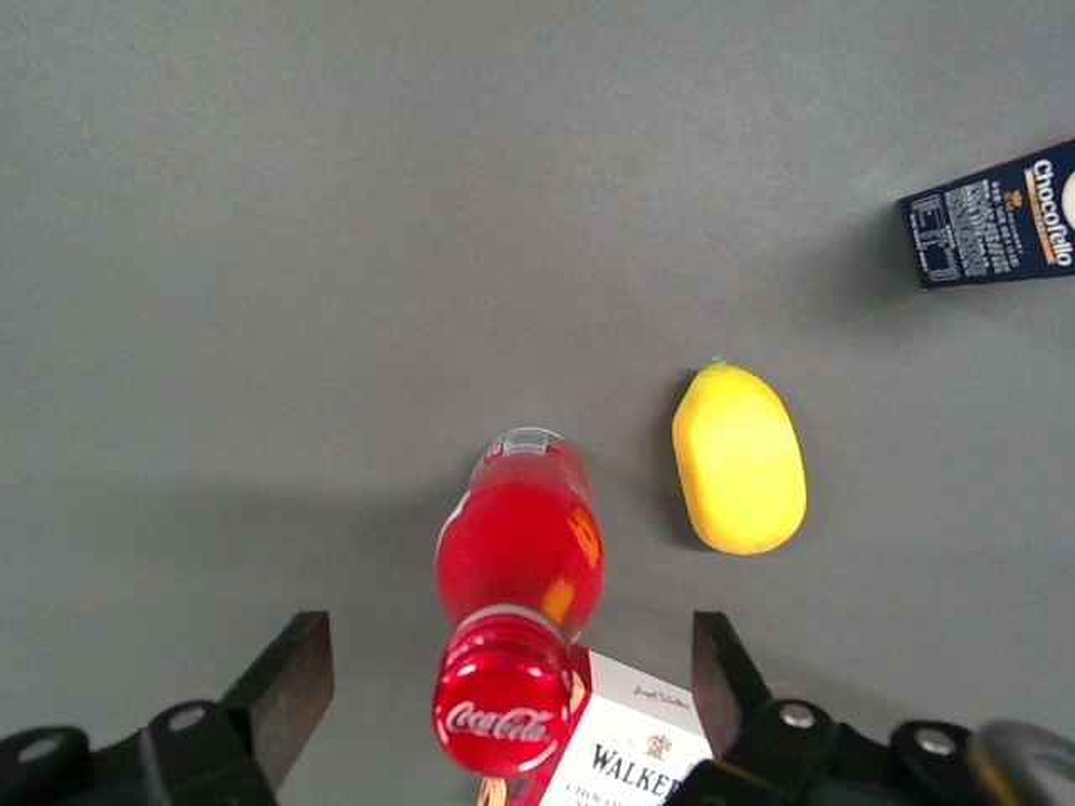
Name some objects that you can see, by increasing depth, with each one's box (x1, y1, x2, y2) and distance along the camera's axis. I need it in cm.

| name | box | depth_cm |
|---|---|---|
| red Coca-Cola bottle | [433, 428, 603, 777] | 16.8 |
| white Walkers box | [899, 139, 1075, 289] | 22.7 |
| yellow mango | [672, 359, 806, 554] | 26.0 |
| white Walkers box | [477, 646, 711, 806] | 28.1 |

